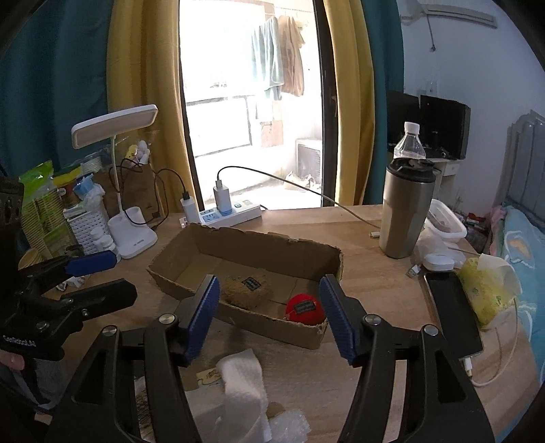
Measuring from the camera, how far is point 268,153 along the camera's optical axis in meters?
1.989

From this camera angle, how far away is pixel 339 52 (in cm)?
65.2

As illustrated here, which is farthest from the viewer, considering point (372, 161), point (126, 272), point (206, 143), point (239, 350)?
point (206, 143)

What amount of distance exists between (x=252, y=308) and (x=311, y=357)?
10.6cm

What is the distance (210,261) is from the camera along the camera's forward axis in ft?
1.198

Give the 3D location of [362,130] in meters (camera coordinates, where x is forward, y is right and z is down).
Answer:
(0.854, 0.439, -0.436)

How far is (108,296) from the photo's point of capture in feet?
0.303

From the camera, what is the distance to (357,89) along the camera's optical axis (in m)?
0.726

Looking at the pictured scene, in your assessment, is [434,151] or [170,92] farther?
[434,151]

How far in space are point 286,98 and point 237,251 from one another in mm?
1565

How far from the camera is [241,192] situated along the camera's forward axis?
230.7cm

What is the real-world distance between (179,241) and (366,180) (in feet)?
3.112

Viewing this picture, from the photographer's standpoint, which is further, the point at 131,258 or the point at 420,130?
the point at 420,130

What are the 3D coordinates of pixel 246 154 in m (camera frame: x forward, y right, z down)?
(2.022, -0.232, -0.687)

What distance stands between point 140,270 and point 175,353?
0.376 meters

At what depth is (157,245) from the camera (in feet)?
1.407

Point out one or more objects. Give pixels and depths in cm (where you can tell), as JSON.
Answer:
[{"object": "white soft cloth", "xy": [242, 392], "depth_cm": 11.8}, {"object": "phone", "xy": [453, 307]}, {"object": "power strip", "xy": [232, 215], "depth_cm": 46.6}, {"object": "tissue pack", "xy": [484, 293]}, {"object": "steel tumbler", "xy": [405, 211], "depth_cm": 27.5}, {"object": "water bottle", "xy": [410, 143]}]

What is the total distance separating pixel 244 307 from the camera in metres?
0.262
